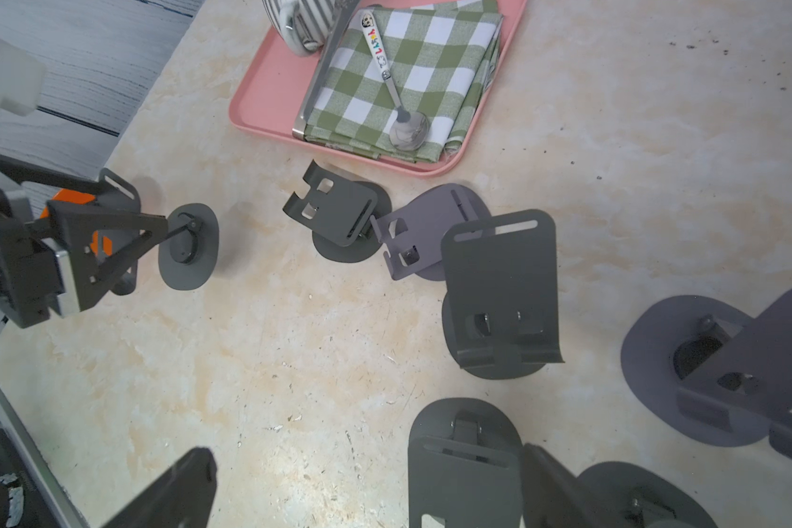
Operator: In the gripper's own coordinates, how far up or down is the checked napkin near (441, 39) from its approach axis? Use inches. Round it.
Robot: 6 in up
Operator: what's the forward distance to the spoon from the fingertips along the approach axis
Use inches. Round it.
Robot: 10 in
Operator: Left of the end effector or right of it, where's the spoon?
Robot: Right
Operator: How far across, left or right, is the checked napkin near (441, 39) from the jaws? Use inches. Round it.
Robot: 3 in right
